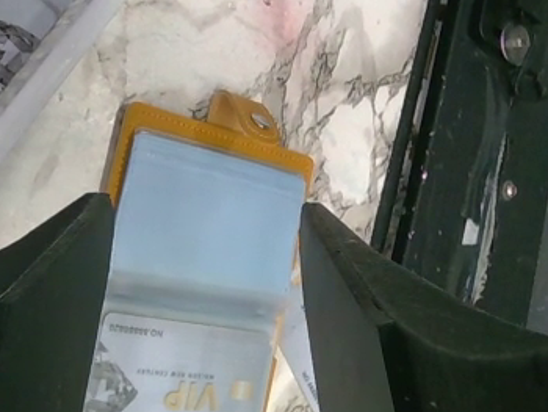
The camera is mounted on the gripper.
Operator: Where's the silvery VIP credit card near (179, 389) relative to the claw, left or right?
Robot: Left
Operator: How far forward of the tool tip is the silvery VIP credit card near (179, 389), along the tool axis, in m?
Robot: 0.007 metres
